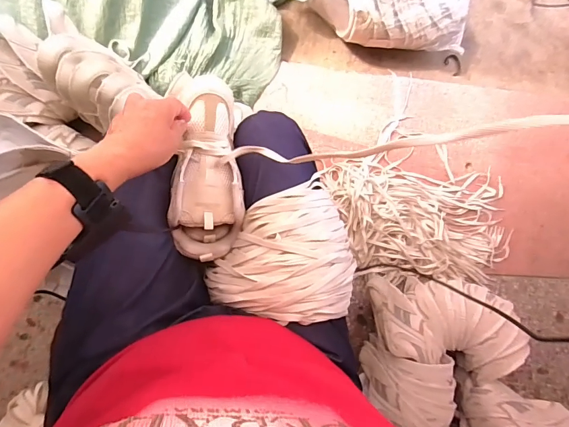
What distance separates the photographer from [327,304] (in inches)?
17.25

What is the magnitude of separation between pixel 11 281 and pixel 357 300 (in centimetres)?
78.1

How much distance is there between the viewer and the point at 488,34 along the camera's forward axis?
3.426 ft

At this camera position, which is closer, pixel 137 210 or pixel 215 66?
pixel 137 210

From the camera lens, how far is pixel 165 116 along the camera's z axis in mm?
372

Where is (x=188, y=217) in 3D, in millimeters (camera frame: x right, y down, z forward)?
(-116, 5, 448)

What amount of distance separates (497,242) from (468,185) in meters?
0.165

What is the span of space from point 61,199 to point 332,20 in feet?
2.566

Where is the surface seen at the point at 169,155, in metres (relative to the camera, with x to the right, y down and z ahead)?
(-0.118, -0.060, 0.381)

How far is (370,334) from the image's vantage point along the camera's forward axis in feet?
2.899

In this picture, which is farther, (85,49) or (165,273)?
(85,49)

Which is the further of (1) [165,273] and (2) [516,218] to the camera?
(2) [516,218]

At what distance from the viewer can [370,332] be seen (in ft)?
2.975

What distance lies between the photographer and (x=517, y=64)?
1038 mm

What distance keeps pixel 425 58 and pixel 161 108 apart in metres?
0.865

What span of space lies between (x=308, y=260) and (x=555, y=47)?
3.664ft

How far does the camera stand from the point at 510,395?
0.826m

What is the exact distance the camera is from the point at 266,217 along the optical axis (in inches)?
17.77

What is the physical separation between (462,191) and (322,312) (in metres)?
0.704

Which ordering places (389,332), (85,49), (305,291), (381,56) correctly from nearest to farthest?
(305,291)
(85,49)
(389,332)
(381,56)

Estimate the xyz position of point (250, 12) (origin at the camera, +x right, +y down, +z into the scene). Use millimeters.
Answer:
(-82, -475, 869)

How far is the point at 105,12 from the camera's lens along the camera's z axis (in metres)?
0.770

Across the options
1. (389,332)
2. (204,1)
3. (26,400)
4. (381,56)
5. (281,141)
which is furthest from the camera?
(381,56)
